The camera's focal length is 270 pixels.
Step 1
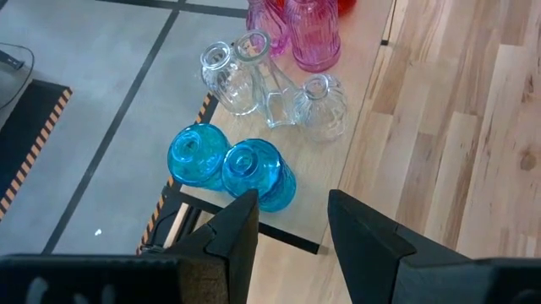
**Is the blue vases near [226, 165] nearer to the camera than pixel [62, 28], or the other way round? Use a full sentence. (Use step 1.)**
Weighing pixel [62, 28] against the blue vases near [226, 165] for camera distance, the nearer is the blue vases near [226, 165].

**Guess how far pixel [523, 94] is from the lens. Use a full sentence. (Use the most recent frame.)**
From where the picture was taken, pixel [523, 94] is about 0.435 meters away.

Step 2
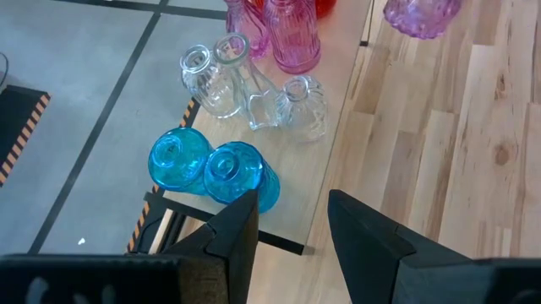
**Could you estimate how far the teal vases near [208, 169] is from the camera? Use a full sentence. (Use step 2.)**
The teal vases near [208, 169] appear at a camera distance of 0.251 meters.

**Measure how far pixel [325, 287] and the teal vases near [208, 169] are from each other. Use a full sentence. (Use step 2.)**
Measured in 3D, the distance from pixel [325, 287] to the teal vases near [208, 169] is 0.287 meters.

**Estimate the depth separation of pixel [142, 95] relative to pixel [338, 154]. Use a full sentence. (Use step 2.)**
From the viewpoint, pixel [142, 95] is farther than pixel [338, 154] by approximately 1.267 meters.

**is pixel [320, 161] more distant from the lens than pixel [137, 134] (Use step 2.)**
no

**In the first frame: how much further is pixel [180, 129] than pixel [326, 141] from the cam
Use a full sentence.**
Depth-wise, pixel [180, 129] exceeds pixel [326, 141] by 1.290 meters.

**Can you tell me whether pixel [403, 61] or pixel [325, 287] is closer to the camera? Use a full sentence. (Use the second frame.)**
In the comparison between pixel [403, 61] and pixel [325, 287], the closer to the camera is pixel [325, 287].

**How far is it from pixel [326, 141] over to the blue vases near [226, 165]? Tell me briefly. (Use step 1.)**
Straight-line distance, pixel [326, 141] to the blue vases near [226, 165]: 0.141 meters.

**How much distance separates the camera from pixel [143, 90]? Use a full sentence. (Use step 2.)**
The camera's distance to pixel [143, 90] comes out to 1.760 meters.

